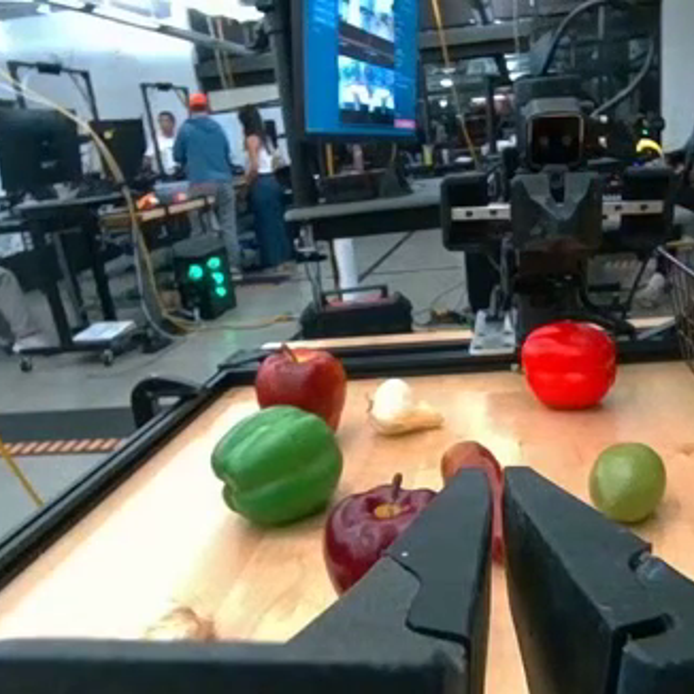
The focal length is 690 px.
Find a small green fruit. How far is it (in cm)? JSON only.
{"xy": [624, 475], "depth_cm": 43.9}
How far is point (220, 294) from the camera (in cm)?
452.0
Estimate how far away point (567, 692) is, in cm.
7.7
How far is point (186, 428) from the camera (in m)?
0.698
